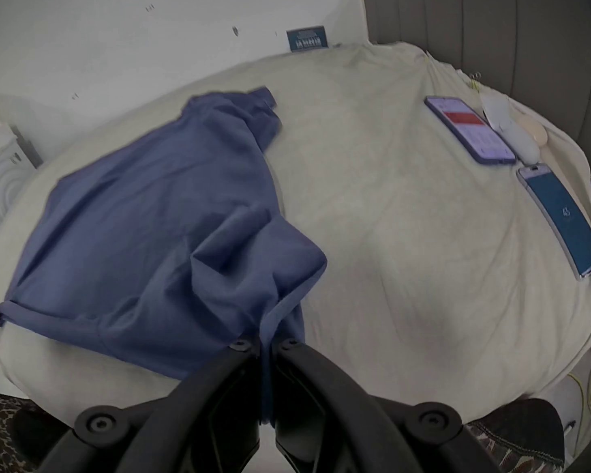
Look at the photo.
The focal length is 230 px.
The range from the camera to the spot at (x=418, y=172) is 8.8 inches.
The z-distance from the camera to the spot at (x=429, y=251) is 6.9 inches.
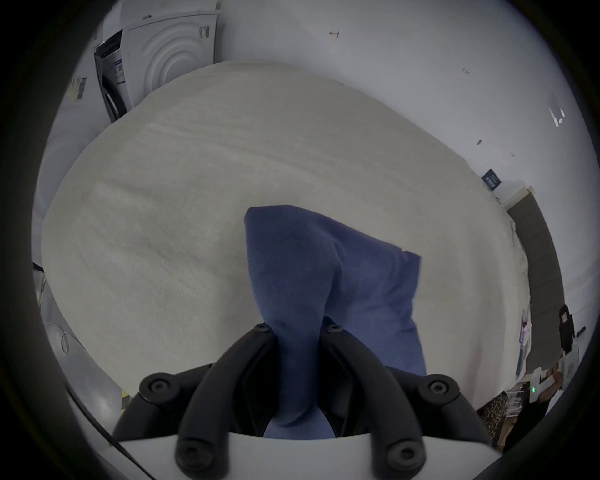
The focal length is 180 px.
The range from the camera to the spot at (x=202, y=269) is 6.8 inches.
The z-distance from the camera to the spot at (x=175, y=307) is 5.9 inches.
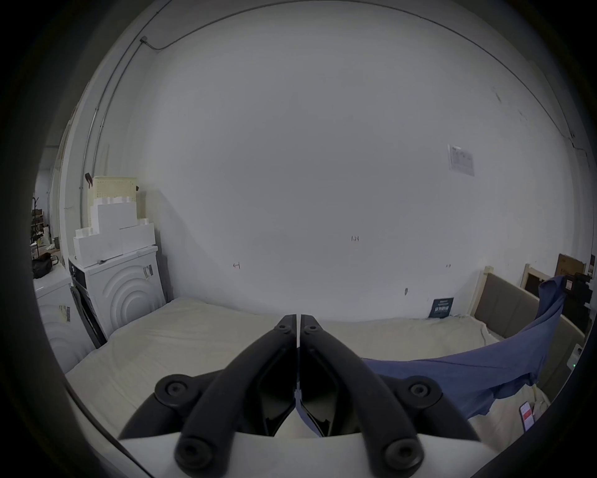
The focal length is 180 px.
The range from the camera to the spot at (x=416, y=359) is 20.8 inches.
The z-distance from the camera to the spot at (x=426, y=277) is 32.0 inches.
